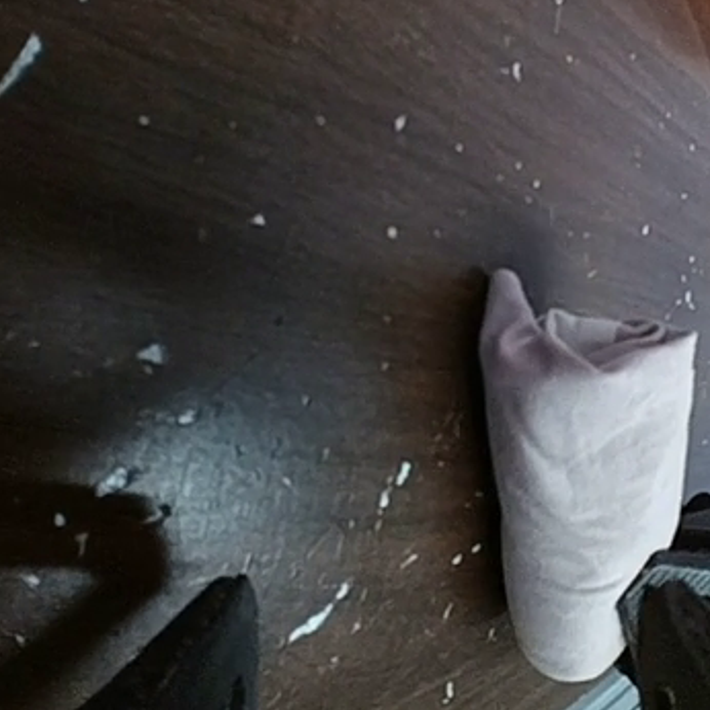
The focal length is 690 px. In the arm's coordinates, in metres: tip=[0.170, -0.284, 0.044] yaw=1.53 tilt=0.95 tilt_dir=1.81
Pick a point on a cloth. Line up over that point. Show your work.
Cloth: at (587, 395)
Spot straight below the gripper: (286, 527)
Error right in the image ≈ 0.058 m
Error up in the image ≈ 0.014 m
Image right, in the arm's axes = (cos(yaw), sin(yaw)) = (cos(1.53), sin(1.53)) = (0.041, 0.999)
Image up, in the arm's axes = (-sin(yaw), cos(yaw)) = (-0.999, 0.041)
Move = error right · image right + error up · image up = 0.058 · (0.041, 0.999) + 0.014 · (-0.999, 0.041) = (-0.012, 0.059) m
Goal = tip + move = (0.170, -0.284) + (-0.012, 0.059) = (0.158, -0.225) m
Distance to move = √((-0.012)² + 0.059²) = 0.060 m
Lined up already (within 0.02 m)? 0.060 ≥ 0.02, so no
